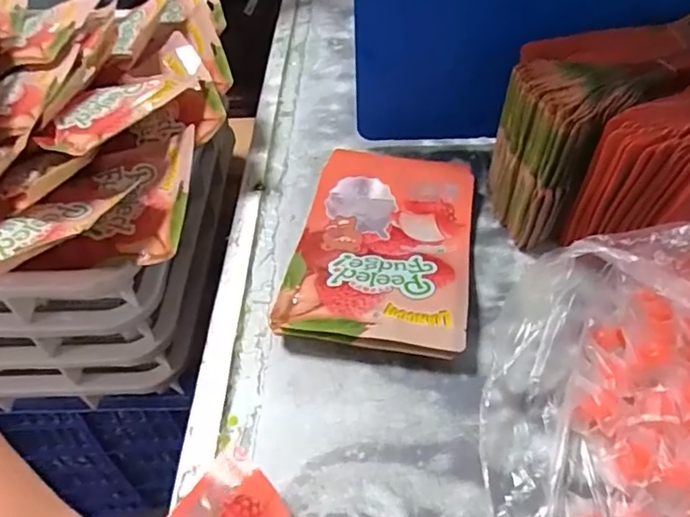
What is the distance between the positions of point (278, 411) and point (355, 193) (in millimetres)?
244

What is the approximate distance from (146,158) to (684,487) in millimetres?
546

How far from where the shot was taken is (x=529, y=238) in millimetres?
533

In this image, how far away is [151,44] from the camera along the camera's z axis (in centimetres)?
71.8

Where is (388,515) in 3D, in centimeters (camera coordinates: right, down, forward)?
(3.0, 17.8, 38.9)

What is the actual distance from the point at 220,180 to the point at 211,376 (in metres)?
0.406

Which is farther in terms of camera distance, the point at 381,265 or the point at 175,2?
the point at 175,2

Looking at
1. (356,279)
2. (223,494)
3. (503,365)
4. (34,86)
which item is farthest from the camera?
(34,86)

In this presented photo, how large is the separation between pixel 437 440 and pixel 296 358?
0.135 meters

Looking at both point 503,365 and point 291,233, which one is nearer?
point 503,365

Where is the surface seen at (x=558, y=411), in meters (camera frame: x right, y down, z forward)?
(0.165, 0.118, 0.426)

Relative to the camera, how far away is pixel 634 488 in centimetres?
37.1

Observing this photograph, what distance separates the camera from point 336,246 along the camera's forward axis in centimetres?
54.5

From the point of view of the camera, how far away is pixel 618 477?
37.8 cm

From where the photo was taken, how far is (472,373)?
0.460 metres

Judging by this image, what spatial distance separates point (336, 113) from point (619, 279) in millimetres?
396

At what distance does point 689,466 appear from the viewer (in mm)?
374

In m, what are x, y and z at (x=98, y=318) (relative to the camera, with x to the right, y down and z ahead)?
(-0.234, 0.057, 0.554)

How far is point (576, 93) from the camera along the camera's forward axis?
0.450 metres

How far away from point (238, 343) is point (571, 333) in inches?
11.34

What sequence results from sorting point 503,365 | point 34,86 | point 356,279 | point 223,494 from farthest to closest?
point 34,86 → point 356,279 → point 503,365 → point 223,494

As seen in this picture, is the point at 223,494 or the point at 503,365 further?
the point at 503,365

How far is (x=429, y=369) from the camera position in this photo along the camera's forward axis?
0.466 m
